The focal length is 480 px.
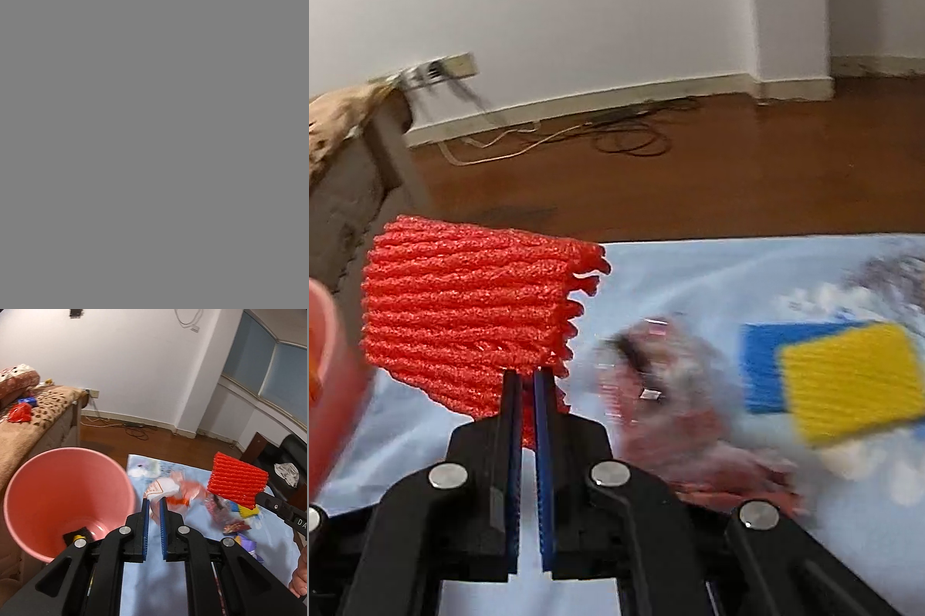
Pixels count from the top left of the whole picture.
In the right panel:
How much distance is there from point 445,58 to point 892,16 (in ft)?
5.907

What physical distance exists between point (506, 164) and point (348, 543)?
1.544 m

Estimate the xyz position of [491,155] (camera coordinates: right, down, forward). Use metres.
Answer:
(-0.425, -0.527, 1.543)

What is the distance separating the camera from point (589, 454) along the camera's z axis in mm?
94

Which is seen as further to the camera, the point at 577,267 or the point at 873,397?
the point at 873,397

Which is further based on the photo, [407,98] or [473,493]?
[407,98]

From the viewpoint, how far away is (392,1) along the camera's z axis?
126.8 centimetres

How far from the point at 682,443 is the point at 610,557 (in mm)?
165

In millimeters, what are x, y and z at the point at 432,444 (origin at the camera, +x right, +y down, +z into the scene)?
(-105, 82, 255)

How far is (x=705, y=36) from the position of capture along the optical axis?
145.1 cm

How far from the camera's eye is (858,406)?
8.72 inches

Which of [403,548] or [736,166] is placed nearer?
[403,548]

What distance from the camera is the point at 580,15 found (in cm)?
138.7

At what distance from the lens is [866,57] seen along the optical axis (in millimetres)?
1566

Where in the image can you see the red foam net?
(468, 317)

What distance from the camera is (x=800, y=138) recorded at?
4.498 feet

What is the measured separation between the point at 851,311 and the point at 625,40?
149.9 cm

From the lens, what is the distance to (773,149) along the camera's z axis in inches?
53.07
